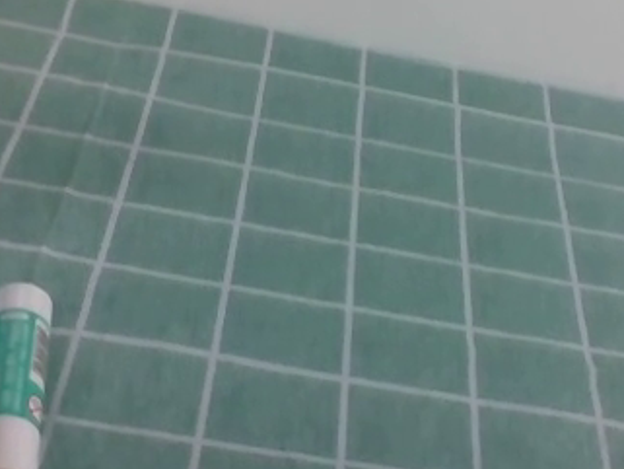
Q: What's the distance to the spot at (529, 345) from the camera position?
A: roughly 46.7 centimetres
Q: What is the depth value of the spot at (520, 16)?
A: roughly 62.1 centimetres
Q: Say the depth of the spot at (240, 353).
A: roughly 43.2 centimetres
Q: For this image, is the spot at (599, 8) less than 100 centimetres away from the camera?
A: yes
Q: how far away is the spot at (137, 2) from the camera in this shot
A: roughly 61.8 centimetres
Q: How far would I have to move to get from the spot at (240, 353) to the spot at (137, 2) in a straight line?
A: roughly 25.5 centimetres
